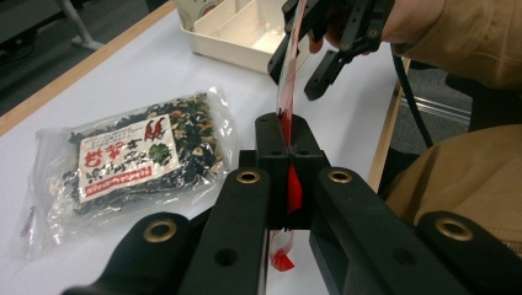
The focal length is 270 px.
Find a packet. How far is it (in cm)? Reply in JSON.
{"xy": [147, 157], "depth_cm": 32.7}
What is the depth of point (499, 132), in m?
0.332
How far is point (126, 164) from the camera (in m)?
0.324
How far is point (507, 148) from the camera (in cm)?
30.2
